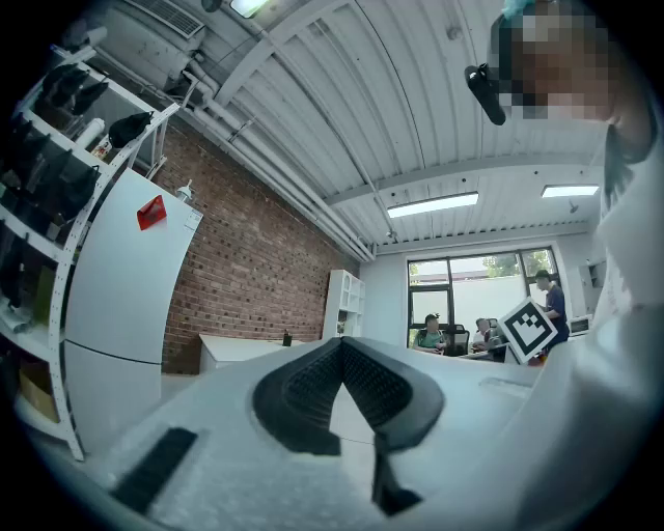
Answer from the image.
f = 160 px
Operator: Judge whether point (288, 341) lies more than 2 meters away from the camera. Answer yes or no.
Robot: No.
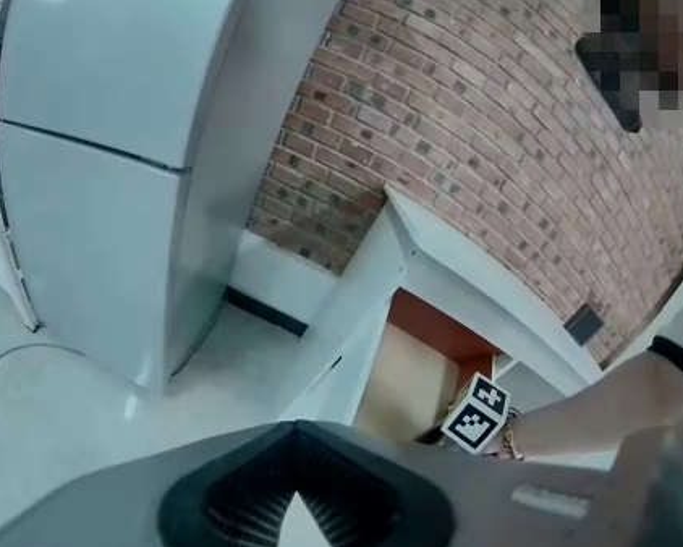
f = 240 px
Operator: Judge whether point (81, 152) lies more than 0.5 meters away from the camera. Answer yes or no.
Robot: No.
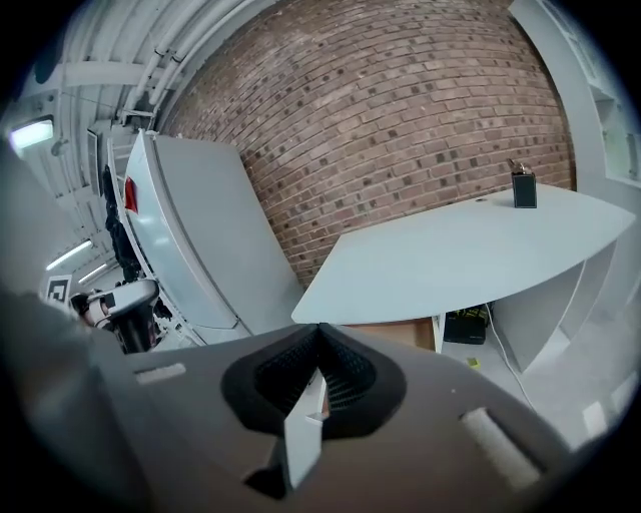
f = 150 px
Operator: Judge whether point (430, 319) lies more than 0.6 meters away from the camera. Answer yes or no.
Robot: No.
